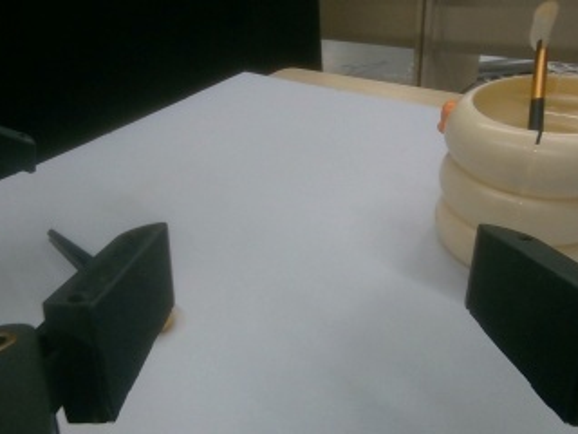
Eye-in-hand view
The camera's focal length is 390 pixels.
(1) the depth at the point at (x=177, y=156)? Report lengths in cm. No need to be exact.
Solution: 44 centimetres.
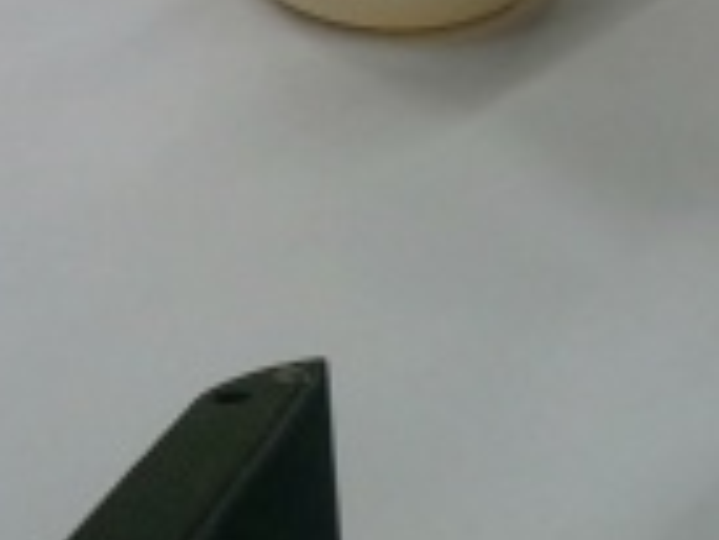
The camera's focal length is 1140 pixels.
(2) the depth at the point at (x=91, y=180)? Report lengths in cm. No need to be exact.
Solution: 31 centimetres.
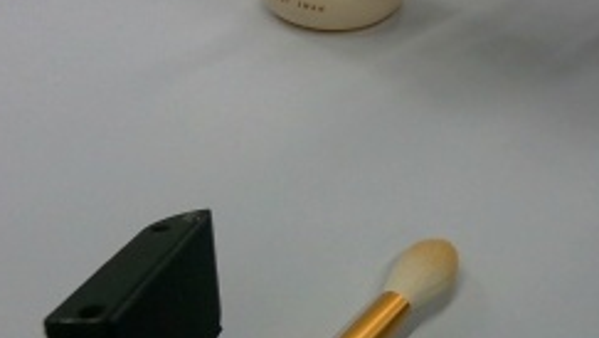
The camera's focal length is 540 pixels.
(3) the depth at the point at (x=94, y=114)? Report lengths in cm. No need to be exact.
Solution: 31 centimetres.
